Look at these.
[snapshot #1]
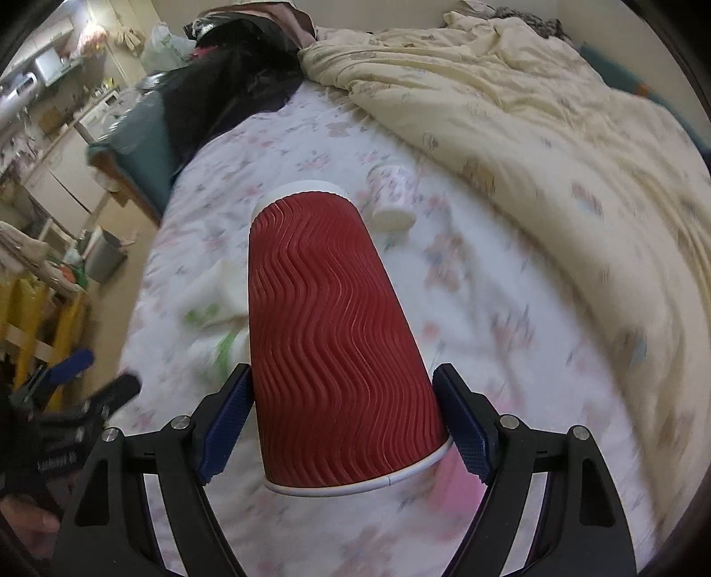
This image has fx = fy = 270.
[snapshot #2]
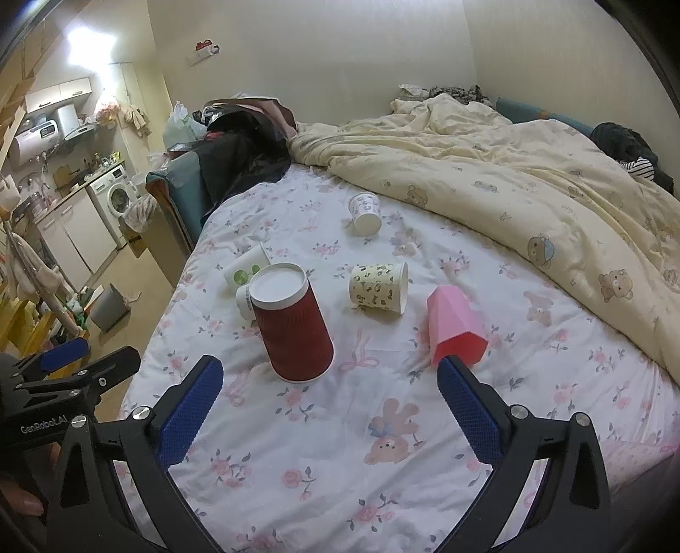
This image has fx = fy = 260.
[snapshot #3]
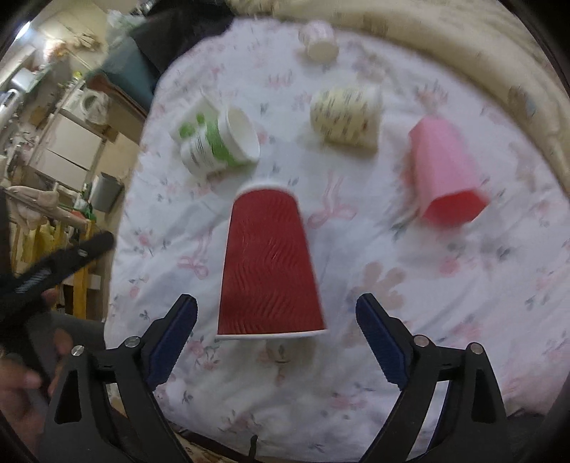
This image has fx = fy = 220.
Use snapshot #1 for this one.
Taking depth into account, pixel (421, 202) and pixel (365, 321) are 30.6 cm apart.
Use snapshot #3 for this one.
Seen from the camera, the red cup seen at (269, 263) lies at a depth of 15.2 cm.
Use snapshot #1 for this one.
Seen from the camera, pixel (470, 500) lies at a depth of 19.0 cm.
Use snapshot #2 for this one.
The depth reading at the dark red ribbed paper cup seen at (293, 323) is 25.3 cm.
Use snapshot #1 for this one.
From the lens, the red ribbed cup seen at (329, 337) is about 9.1 cm away.
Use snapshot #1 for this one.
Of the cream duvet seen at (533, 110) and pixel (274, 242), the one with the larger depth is the cream duvet seen at (533, 110).
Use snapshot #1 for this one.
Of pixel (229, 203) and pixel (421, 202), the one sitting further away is pixel (229, 203).
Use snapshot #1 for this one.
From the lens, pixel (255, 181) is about 42.1 cm away.
